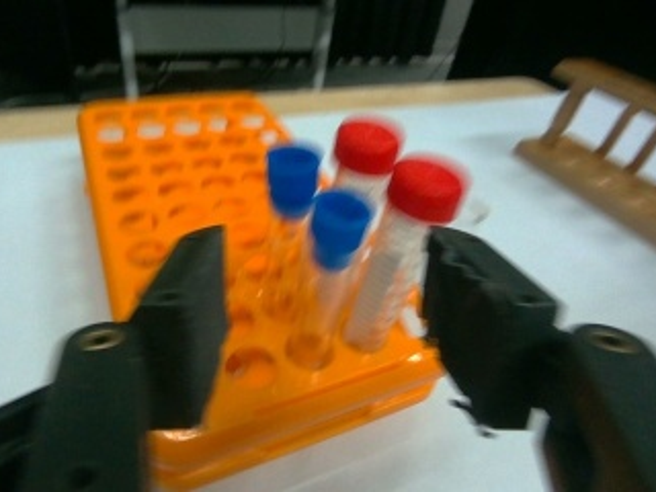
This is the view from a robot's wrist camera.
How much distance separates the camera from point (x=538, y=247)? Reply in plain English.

Measured from the camera, point (x=538, y=247) is 323 mm away.

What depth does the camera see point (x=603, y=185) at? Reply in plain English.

The camera sees point (x=603, y=185) at a depth of 382 mm.

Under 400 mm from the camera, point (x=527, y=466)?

yes

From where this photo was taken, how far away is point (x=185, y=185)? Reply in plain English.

Point (x=185, y=185) appears at a camera distance of 230 mm.

